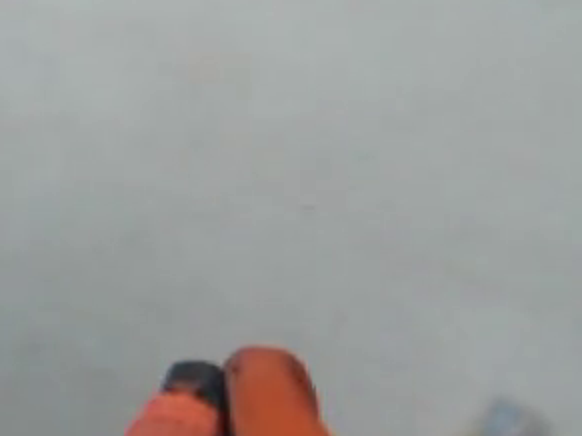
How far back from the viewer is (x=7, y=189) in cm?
30.3

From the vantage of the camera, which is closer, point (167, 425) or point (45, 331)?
point (167, 425)

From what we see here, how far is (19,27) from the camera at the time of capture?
1.023ft

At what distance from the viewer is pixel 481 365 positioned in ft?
0.97

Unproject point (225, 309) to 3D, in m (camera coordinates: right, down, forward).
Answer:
(-0.020, 0.027, 0.297)

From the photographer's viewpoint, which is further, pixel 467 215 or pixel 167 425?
pixel 467 215

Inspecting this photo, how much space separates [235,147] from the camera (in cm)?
30.6

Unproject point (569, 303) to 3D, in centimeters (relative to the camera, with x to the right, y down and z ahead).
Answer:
(8.1, 2.5, 30.0)

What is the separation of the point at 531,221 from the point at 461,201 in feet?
0.07

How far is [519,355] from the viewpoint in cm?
29.7

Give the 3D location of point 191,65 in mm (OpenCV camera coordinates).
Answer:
(-32, -49, 310)

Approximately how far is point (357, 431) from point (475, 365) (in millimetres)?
40

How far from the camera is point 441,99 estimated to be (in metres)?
0.31

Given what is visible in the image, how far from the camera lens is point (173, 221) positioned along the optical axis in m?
0.30

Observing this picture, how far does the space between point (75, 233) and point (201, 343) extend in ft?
0.17

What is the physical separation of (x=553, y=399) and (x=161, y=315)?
0.382ft

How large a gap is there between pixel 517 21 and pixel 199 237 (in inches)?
4.76

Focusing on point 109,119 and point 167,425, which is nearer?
point 167,425

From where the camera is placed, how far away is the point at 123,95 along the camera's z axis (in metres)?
0.31

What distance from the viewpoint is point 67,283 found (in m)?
0.30

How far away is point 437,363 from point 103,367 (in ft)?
0.32
